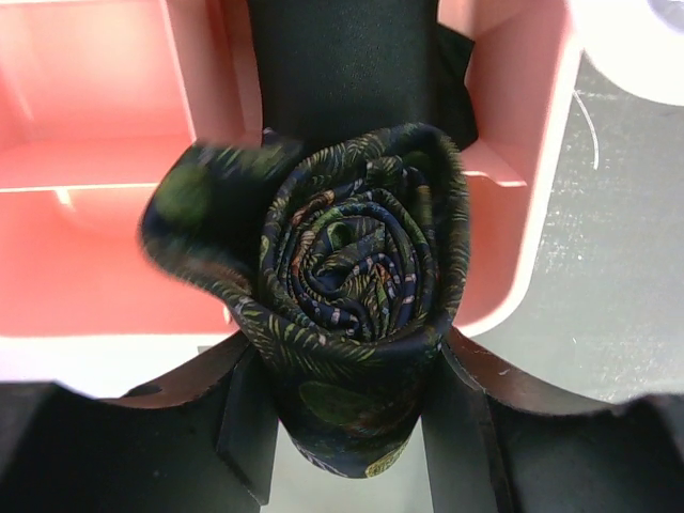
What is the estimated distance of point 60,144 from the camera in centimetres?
20.1

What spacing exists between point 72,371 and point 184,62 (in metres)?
0.28

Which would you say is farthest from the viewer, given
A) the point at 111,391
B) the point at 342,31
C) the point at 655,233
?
the point at 111,391

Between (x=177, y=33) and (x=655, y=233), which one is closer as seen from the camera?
(x=177, y=33)

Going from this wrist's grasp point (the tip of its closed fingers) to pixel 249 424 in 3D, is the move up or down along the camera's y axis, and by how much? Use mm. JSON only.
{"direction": "down", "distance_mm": 18}

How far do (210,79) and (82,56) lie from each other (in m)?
0.08

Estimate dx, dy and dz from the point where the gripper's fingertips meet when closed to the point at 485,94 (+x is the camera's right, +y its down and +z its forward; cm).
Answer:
(5.8, -8.8, 2.7)

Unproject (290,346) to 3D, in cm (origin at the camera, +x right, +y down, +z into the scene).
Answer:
(-1.1, 1.8, 8.2)

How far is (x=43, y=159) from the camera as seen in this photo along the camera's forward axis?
0.18 meters

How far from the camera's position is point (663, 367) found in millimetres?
298

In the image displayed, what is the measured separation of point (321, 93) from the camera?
0.477 ft

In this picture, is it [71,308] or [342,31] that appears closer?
[342,31]

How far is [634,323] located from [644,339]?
0.02 meters

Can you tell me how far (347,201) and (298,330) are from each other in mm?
38

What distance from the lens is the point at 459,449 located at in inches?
3.22

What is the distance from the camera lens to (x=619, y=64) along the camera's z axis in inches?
4.03

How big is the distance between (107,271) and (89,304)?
22 millimetres

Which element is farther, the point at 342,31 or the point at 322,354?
the point at 342,31

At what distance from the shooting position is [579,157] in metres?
0.21

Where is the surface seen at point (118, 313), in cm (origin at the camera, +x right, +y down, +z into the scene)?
(-10.0, 2.5, 18.1)

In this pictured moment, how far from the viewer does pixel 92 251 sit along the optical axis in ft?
0.70

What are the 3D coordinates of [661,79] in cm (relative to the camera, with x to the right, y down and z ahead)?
(7.6, -4.3, 10.0)

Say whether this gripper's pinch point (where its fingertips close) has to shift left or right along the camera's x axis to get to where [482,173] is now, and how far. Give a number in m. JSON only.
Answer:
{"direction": "right", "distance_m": 0.049}

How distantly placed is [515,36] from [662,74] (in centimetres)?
6.4

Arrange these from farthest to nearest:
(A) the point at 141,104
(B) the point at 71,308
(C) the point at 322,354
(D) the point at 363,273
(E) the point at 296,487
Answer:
(E) the point at 296,487, (A) the point at 141,104, (B) the point at 71,308, (D) the point at 363,273, (C) the point at 322,354

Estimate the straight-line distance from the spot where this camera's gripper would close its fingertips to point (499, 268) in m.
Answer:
0.06

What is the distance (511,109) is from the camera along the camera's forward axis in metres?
0.15
